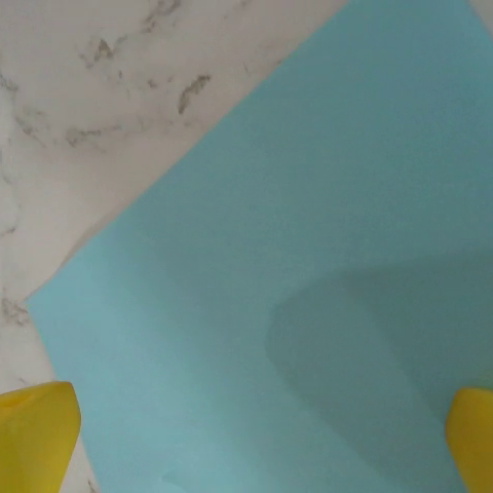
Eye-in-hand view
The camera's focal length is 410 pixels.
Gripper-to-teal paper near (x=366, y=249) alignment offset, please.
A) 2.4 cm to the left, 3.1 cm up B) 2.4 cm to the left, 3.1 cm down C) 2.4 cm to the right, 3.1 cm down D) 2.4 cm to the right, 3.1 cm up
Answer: D)
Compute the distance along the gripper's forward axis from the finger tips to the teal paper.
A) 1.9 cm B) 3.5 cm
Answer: A)
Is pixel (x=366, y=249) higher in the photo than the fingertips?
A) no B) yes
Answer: B)
